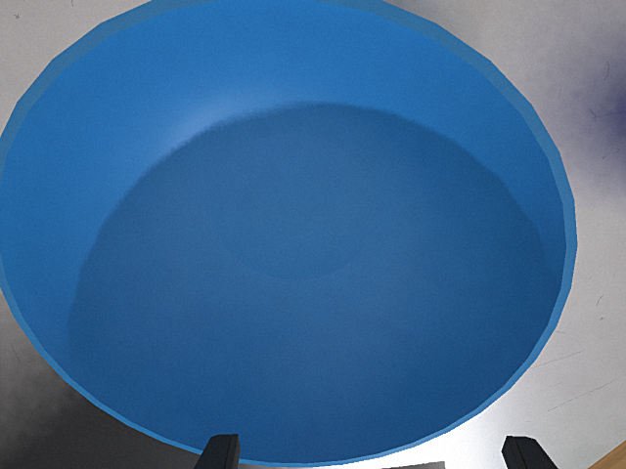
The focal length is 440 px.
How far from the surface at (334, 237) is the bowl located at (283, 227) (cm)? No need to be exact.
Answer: 2
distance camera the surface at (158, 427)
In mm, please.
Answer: 176
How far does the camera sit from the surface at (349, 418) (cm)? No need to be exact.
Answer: 19
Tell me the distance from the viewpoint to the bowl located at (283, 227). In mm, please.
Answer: 193
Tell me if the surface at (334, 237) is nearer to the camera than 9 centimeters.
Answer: no
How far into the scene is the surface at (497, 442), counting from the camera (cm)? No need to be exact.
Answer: 27
